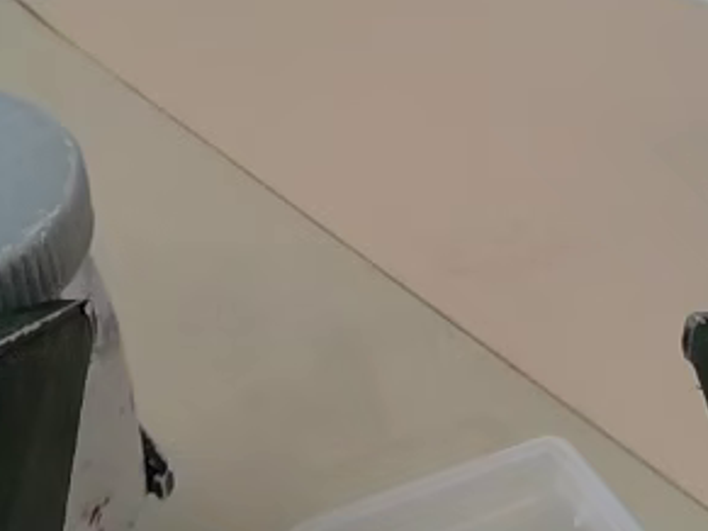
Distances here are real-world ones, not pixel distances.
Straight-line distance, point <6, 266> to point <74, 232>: 12 millimeters.
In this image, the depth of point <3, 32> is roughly 621 millimeters.
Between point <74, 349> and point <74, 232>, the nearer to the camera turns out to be point <74, 349>.
